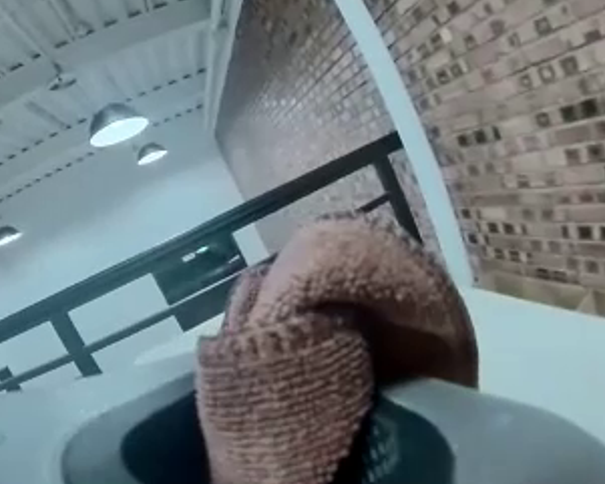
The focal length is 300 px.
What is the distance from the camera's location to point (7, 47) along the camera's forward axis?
4.806 feet

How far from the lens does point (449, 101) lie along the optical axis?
982 millimetres

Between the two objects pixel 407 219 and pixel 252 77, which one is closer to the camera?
pixel 407 219

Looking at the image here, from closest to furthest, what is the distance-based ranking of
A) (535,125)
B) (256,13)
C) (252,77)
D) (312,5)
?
(535,125) → (312,5) → (256,13) → (252,77)

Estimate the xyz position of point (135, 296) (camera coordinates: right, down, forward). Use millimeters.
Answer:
(-3118, 1103, 5287)

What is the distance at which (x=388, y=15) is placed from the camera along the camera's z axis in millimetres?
964

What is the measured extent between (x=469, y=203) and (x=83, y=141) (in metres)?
4.671

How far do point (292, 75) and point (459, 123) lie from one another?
4.139 feet

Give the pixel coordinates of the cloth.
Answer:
(308, 382)

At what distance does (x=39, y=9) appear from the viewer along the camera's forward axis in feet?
4.397

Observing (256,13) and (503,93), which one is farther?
(256,13)

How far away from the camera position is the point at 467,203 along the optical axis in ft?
3.860

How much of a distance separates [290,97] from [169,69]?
250.1 cm

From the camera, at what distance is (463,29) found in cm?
76.8

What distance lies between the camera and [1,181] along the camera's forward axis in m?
3.159

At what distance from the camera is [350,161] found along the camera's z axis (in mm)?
1170

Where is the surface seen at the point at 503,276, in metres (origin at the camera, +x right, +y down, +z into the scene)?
(0.834, 0.159, 1.178)

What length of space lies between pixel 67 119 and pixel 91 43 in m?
1.785
